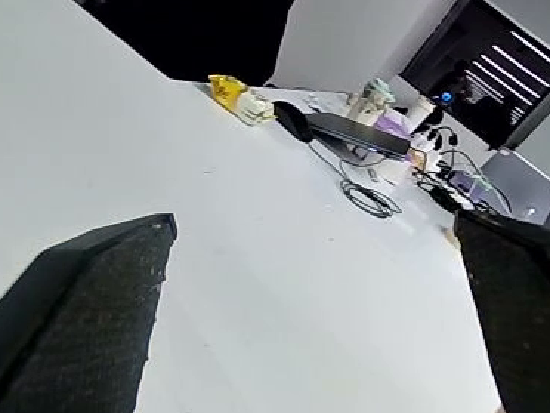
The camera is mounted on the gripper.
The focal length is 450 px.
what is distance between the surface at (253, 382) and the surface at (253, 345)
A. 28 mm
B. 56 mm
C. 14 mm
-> A. 28 mm
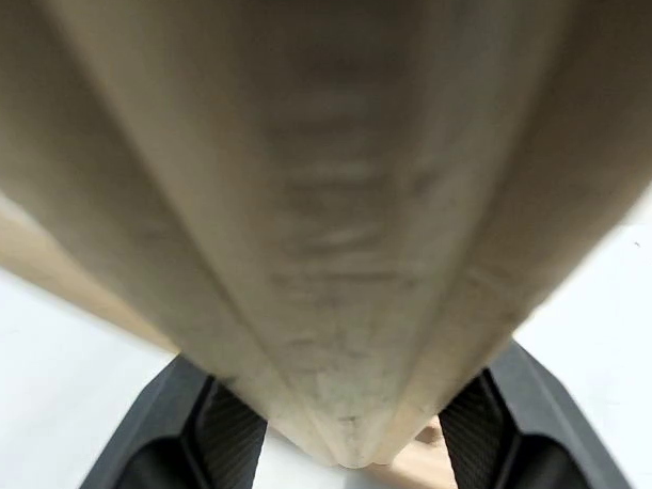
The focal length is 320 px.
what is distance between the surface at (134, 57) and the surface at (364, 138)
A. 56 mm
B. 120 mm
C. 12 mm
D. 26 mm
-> D. 26 mm
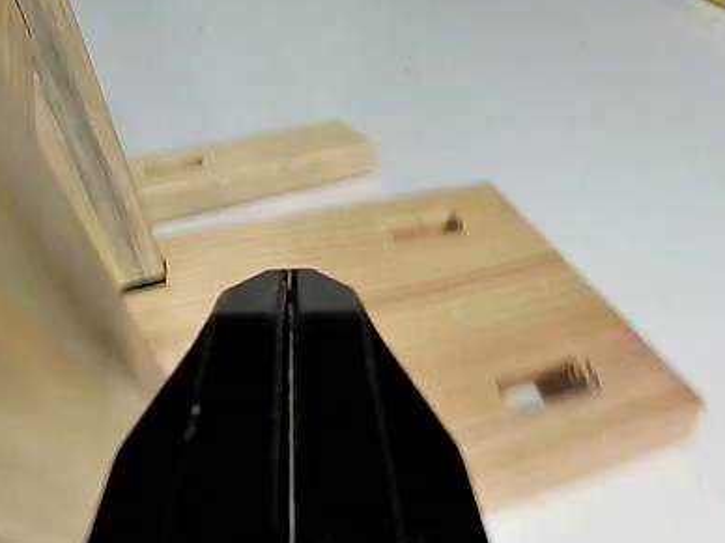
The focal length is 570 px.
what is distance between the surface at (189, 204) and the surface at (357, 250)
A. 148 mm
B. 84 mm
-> B. 84 mm
